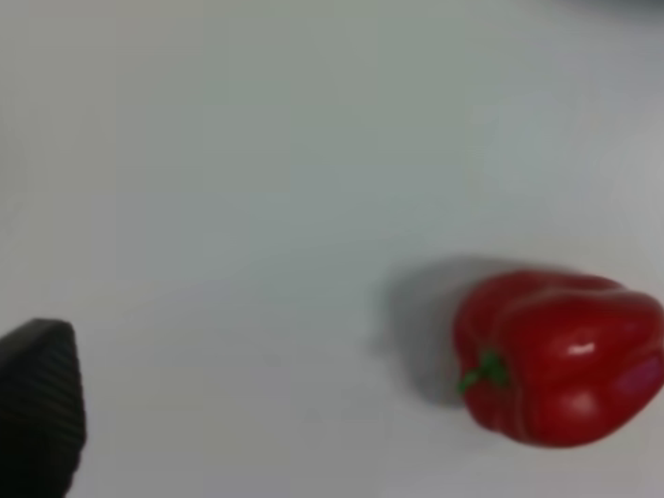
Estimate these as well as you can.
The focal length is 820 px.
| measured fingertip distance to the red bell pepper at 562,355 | 0.199 m |
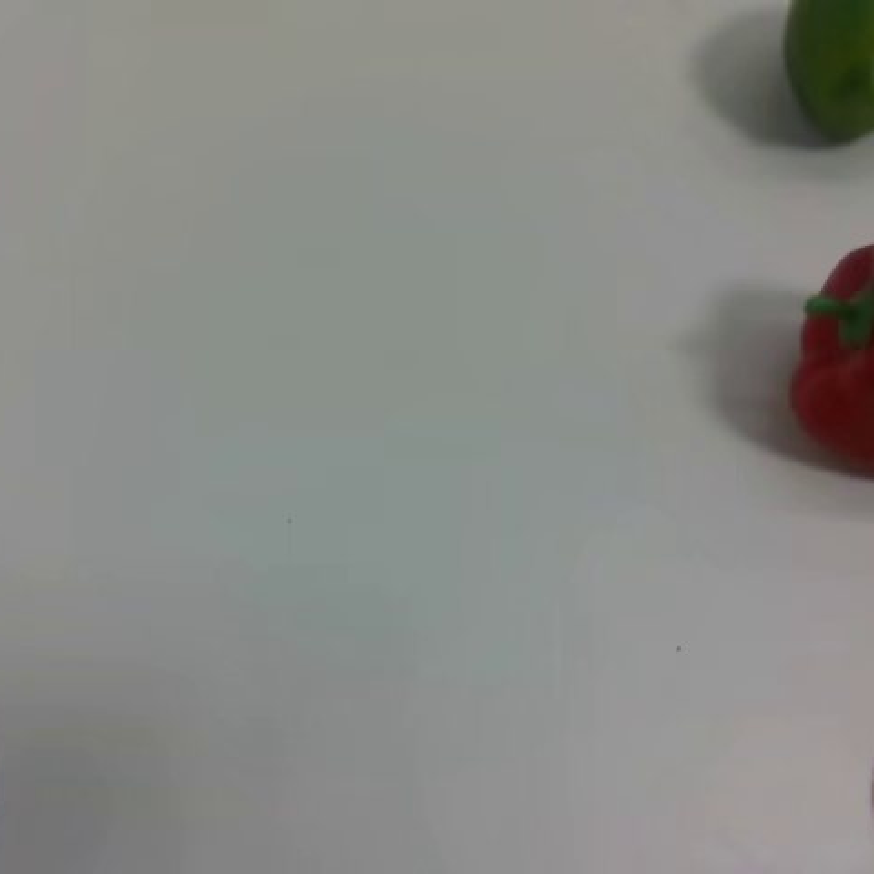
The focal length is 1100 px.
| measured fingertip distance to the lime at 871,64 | 0.384 m |
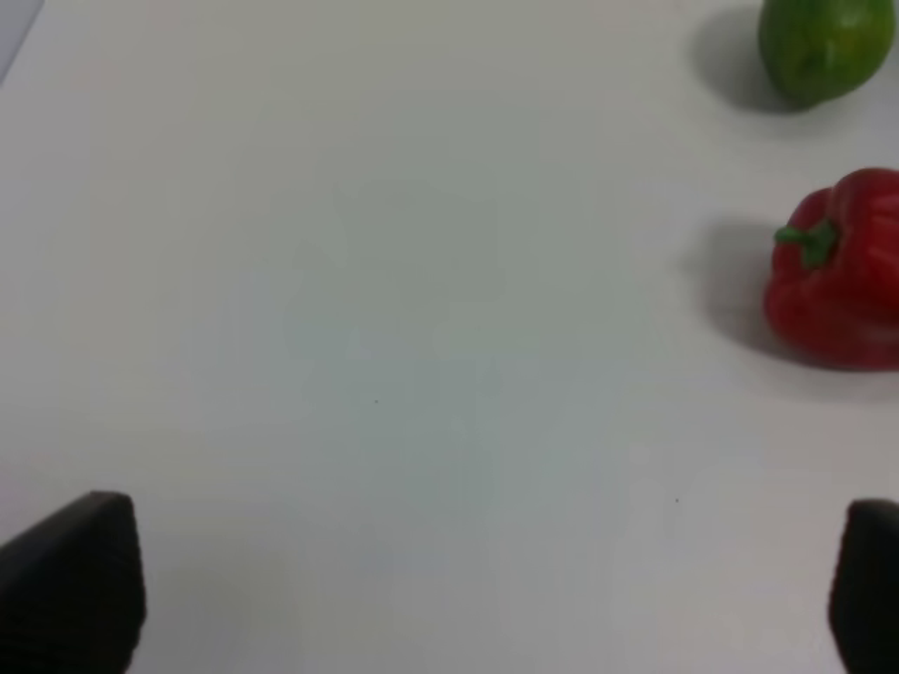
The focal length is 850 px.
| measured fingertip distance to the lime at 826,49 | 0.383 m |
